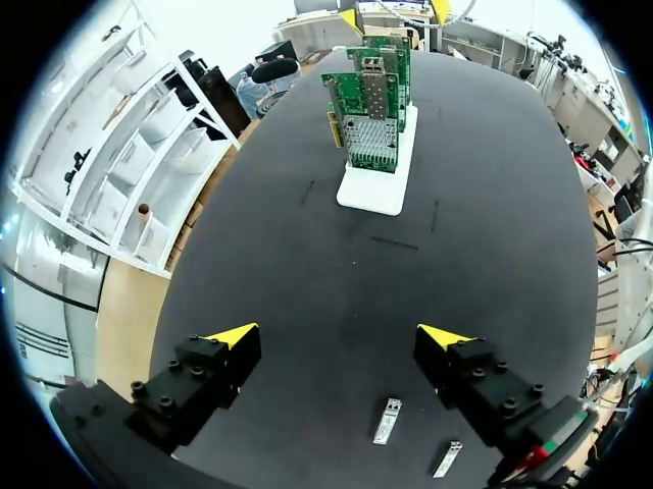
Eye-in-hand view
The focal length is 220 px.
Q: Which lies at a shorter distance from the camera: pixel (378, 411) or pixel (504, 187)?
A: pixel (378, 411)
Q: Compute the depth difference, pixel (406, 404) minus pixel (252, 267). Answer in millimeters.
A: -87
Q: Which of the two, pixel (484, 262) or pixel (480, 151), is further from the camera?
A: pixel (480, 151)
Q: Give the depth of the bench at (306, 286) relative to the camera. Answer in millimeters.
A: 234
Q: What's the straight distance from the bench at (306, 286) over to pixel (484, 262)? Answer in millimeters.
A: 205
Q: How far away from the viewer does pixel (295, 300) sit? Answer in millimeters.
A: 231
